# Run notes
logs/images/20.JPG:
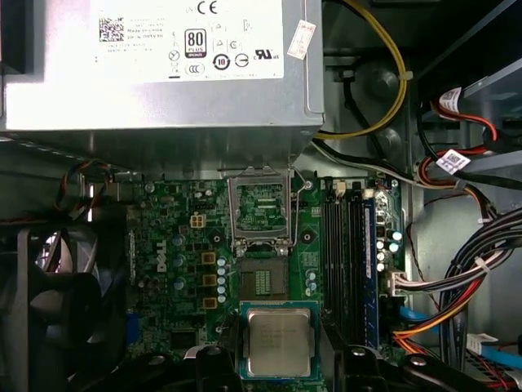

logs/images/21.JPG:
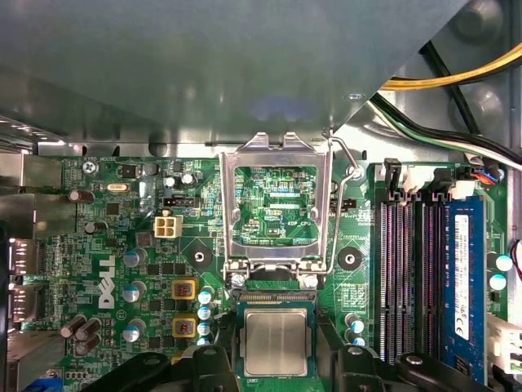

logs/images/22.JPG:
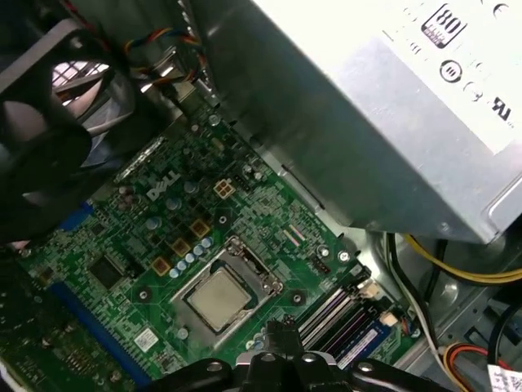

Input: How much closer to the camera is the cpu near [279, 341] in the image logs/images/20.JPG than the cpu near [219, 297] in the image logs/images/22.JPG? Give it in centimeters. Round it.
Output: 7
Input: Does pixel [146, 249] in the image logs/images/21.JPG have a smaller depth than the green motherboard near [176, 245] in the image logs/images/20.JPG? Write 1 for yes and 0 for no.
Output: 1
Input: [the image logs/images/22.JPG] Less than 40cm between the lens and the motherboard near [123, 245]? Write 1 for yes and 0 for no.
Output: 1
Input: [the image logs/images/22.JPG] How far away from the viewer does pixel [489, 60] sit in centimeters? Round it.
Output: 9
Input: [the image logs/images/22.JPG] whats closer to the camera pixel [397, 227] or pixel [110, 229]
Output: pixel [397, 227]
